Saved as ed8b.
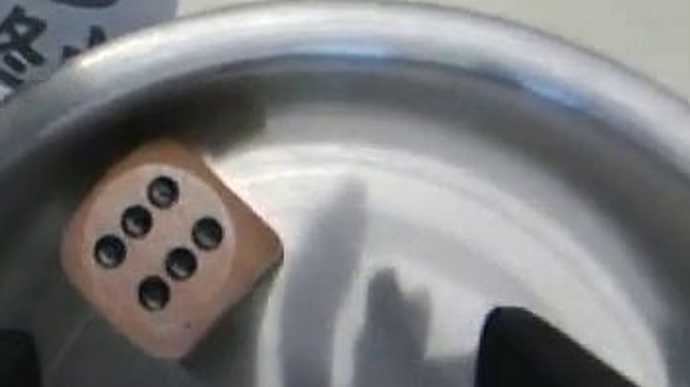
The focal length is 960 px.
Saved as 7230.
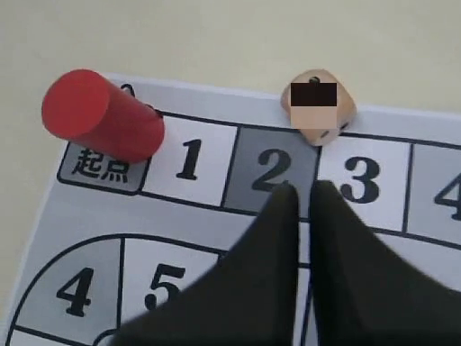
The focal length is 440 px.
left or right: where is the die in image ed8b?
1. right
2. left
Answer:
2. left
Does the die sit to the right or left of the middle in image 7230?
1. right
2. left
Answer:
1. right
